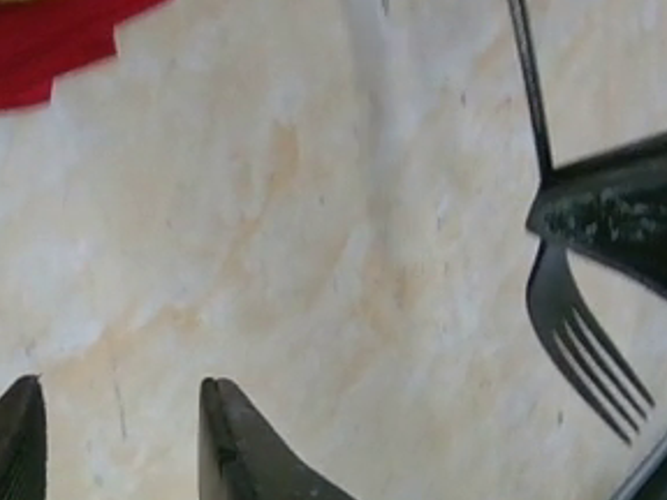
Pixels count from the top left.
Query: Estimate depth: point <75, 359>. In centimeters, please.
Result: approximately 23.5 centimeters
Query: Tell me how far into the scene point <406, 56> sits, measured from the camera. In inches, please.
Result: approximately 12.4 inches
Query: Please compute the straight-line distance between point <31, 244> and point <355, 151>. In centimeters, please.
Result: approximately 11.7 centimeters
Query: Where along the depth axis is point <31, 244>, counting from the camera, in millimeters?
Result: approximately 217 millimeters
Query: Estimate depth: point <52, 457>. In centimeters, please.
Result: approximately 23.6 centimeters
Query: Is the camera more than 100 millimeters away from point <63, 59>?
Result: yes
